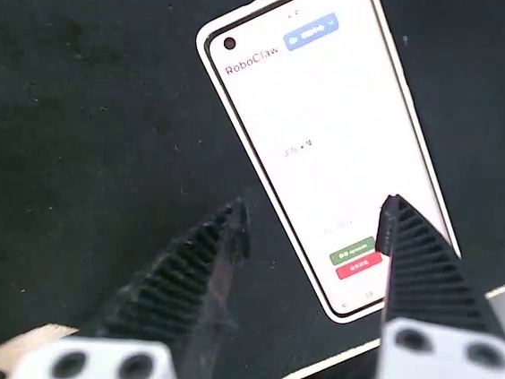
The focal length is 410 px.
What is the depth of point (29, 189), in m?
0.18
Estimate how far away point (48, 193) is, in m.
0.18
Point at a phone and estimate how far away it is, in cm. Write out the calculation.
Position in the image: (326, 147)
Endpoints: (261, 181), (414, 108)
Apparent size = sqrt((414 - 261)**2 + (181 - 108)**2) = 170 px
Actual size ~ 7.8 cm
Depth = focal length * actual size / apparent size = 410 * 7.8 / 170 = 18.8 cm
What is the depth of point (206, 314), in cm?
9.5
